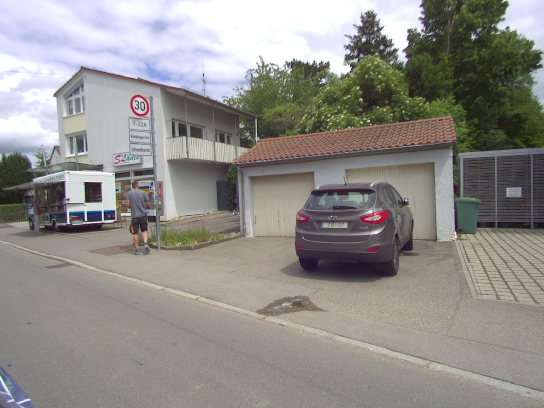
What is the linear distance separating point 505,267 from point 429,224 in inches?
129

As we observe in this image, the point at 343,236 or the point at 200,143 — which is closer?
the point at 343,236

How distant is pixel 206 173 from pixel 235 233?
11780 millimetres

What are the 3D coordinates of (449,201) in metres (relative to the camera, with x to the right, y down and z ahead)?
(4.59, -0.08, 8.89)

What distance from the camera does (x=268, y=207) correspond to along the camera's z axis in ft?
37.8

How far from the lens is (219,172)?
24.2m

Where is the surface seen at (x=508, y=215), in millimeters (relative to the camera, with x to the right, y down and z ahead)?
(7686, 372, 11199)

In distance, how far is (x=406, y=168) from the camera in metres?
9.58

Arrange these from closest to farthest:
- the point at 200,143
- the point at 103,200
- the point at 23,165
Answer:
the point at 103,200 → the point at 200,143 → the point at 23,165

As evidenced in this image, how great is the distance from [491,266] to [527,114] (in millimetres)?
28716

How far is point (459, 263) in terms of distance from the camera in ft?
21.4

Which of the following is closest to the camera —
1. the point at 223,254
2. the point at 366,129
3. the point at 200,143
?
the point at 223,254

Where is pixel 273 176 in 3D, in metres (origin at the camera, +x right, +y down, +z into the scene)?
(0.05, -0.90, 11.39)

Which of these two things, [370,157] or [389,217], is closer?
[389,217]

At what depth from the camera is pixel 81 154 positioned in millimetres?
23242

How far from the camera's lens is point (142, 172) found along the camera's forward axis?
2215cm

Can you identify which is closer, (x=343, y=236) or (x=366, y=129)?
(x=343, y=236)

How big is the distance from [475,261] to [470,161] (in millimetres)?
6285

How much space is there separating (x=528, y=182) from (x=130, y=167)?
1955cm

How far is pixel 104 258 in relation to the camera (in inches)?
353

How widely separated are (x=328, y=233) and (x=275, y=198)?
5680 mm

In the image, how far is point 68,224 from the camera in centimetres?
1503

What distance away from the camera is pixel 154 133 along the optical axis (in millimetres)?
9336
